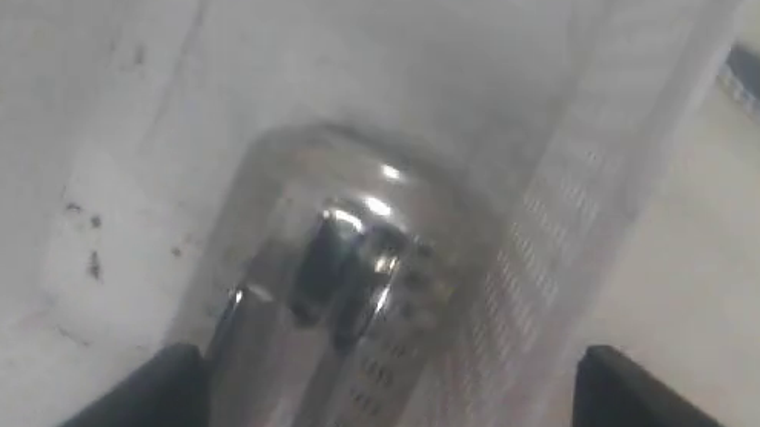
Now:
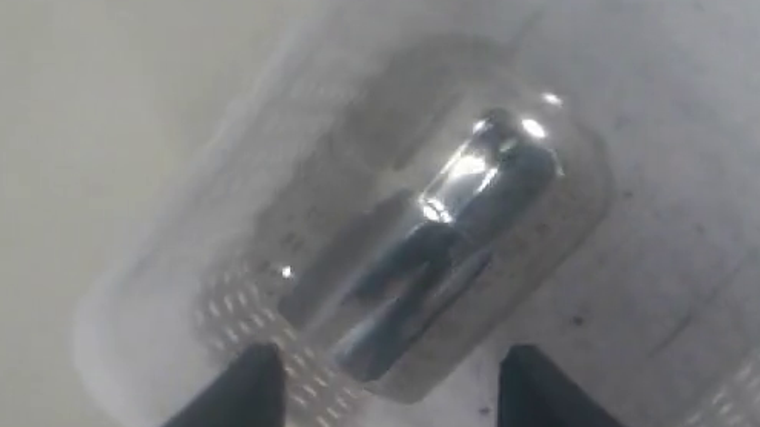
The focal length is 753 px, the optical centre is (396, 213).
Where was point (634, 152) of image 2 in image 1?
[396, 116]
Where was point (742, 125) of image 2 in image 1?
[482, 64]
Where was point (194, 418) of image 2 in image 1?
on the gripper
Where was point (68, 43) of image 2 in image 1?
out of view
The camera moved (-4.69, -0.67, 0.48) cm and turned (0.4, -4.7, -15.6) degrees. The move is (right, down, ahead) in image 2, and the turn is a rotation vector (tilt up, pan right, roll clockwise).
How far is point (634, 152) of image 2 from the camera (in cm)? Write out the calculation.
In image 1: (396, 116)
Lens distortion: small
With the camera's turn undone = (396, 116) rotated by (-0.4, 4.7, 15.6) degrees = (483, 133)
Parallax in x = 483 − 634 = -151 px
Pixels from centre = 483 − 396 = 87 px
Depth = (focal length × move right − pixels from centre × move ahead) / parallax = (753 × (-4.69) − 87 × 0.48) / (-151) = (-3531.57 − 41.76) / (-151) = -3573.33 / (-151) = 23.7 cm
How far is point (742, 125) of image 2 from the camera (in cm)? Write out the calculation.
In image 1: (482, 64)
Lens distortion: small
With the camera's turn undone = (482, 64) rotated by (-0.4, 4.7, 15.6) degrees = (581, 105)
Parallax in x = 581 − 742 = -161 px
Pixels from centre = 581 − 396 = 185 px
Depth = (focal length × move right − pixels from centre × move ahead) / parallax = (753 × (-4.69) − 185 × 0.48) / (-161) = (-3531.57 − 88.8) / (-161) = -3620.37 / (-161) = 22.5 cm
